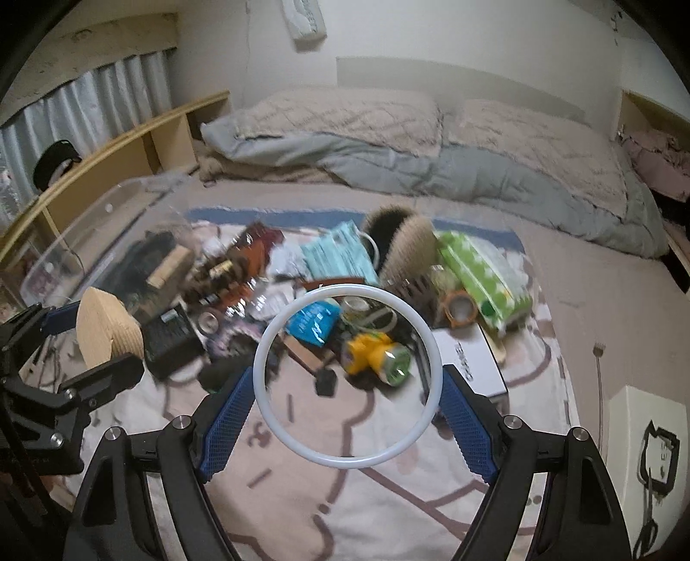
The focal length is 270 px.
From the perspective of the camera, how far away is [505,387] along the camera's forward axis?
0.876 feet

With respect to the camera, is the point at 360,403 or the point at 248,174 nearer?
the point at 360,403

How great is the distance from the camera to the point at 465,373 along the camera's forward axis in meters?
0.285

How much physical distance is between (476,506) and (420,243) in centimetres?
34.7

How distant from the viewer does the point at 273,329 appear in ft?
0.363

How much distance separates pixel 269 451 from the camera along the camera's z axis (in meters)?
0.270

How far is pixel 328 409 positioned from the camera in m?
0.312

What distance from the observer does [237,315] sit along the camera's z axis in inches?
15.12

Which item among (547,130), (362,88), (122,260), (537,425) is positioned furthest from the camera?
(362,88)

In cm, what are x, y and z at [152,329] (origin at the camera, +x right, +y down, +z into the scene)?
(-31.8, 5.2, 34.6)

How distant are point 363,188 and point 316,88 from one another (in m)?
0.504

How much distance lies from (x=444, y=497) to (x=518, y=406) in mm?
154

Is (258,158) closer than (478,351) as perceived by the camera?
No

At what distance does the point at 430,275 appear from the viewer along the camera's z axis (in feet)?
1.171

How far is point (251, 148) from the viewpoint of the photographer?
71.1cm

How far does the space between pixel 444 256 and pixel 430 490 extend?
318mm

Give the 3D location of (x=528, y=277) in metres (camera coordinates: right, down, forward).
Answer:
(0.337, -0.037, 0.414)
